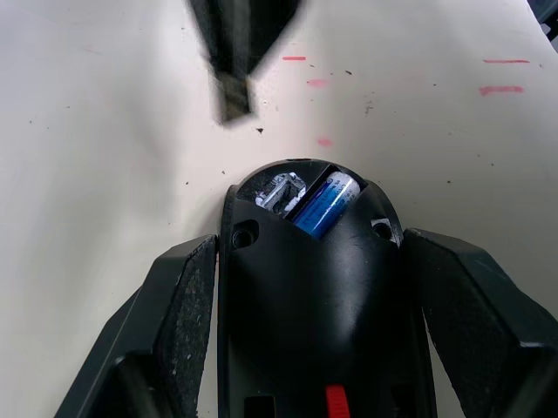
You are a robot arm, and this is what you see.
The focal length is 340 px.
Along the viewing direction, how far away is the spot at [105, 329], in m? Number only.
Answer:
0.062
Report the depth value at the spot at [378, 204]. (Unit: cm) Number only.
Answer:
10.6
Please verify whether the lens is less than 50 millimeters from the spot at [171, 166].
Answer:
Nope.
